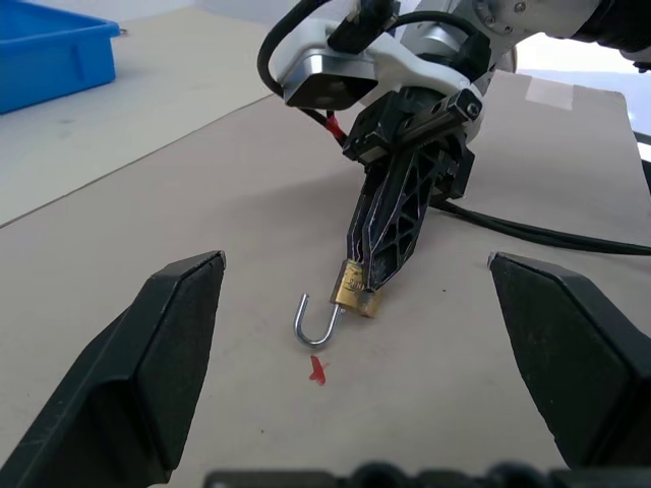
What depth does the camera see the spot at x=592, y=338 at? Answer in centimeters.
6.6 cm.

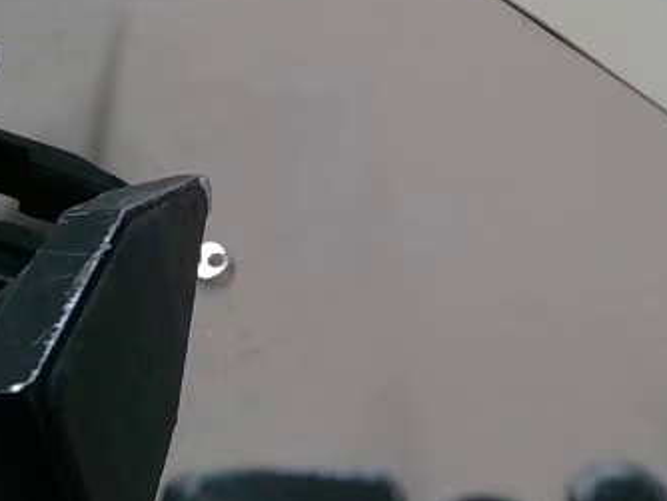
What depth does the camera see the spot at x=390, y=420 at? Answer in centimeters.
23.0 cm.

